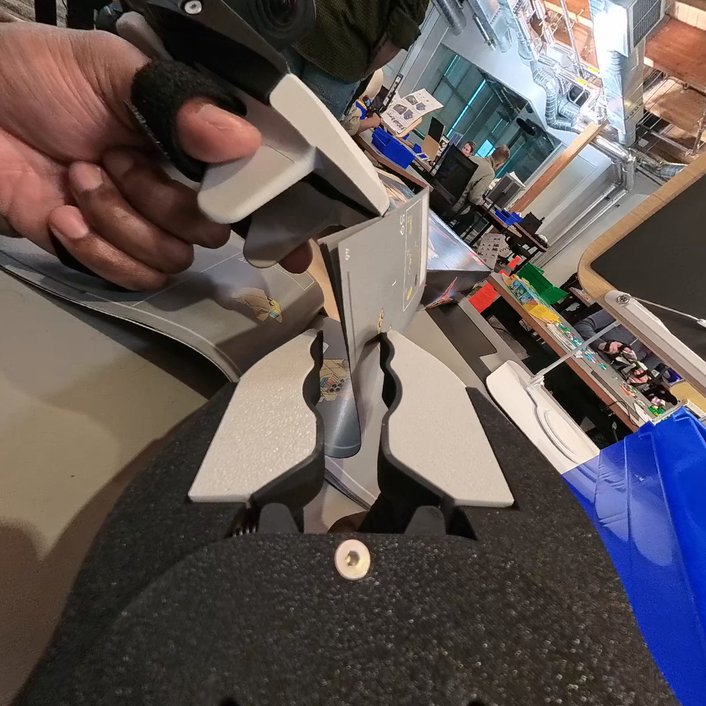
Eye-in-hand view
[request] What's the camera depth reading for pixel (334, 111)? (in mm) Roughly is fine. Number only.
[reply] 1362
[request] Can you measure pixel (334, 111) to the raised pages near (382, 275)? (in mm) Roughly is fine. Number only.
[reply] 1639
[request] does the raised pages near (382, 275) sit further than 57 millimeters away from the lens
[reply] yes
[request] the grey building-instruction booklet near (198, 302) further than 100 millimeters from cam
[reply] yes
[request] distance from camera to pixel (141, 205)? (in mm) Roughly is fine. Number only.
[reply] 131
[request] Can you see whether pixel (68, 31) or pixel (515, 364) is farther from the camera?
[reply] pixel (515, 364)
[request] Which of pixel (423, 471) and pixel (42, 144) is the camera farther from?
[reply] pixel (42, 144)
[request] How far is pixel (42, 144) away from the grey building-instruction booklet near (198, 302)? (in mm) Roughly is fine. Number only.
[reply] 83
